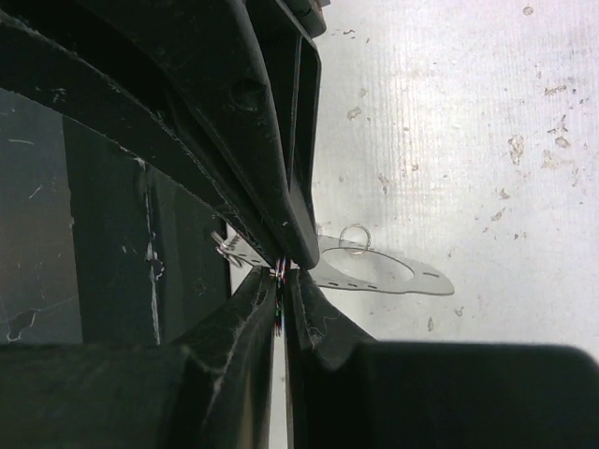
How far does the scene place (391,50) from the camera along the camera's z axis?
31.2cm

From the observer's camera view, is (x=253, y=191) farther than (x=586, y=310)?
No

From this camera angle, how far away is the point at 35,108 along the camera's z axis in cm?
34.3

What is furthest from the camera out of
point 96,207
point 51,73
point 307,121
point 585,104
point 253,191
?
point 96,207

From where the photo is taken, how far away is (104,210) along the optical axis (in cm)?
34.1

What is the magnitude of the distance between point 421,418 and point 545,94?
339 millimetres

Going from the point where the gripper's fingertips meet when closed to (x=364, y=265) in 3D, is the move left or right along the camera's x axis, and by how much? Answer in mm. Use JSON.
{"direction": "right", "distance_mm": 58}

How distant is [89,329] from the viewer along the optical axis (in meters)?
0.35

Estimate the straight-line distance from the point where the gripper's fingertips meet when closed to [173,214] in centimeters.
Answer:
21.2

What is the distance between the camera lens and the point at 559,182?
0.30 m

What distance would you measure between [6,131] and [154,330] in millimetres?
220

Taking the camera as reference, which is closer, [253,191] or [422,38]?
[253,191]

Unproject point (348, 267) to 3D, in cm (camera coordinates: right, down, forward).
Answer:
(3.8, 3.4, 32.3)

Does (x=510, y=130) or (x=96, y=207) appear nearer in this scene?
(x=510, y=130)

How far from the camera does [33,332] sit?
355 mm

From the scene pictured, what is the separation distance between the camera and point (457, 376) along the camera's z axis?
3.3 centimetres

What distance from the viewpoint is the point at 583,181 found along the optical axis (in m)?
0.30

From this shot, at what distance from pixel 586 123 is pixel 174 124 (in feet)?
1.04

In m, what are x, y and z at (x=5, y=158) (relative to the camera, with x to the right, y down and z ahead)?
(-0.262, -0.059, 0.349)

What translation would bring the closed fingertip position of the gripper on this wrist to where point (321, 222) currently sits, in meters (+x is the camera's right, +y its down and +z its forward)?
(0.025, -0.020, 0.175)

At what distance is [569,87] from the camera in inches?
11.81

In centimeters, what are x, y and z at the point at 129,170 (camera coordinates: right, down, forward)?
(-14.3, -4.5, 33.6)

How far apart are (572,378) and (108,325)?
0.37 meters

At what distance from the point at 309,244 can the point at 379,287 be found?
19.2cm

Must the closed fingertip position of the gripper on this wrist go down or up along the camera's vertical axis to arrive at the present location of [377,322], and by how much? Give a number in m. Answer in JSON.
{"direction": "down", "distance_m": 0.059}

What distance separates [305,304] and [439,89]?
0.26 m

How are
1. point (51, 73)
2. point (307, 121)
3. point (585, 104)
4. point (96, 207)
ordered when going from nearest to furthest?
point (51, 73), point (307, 121), point (585, 104), point (96, 207)
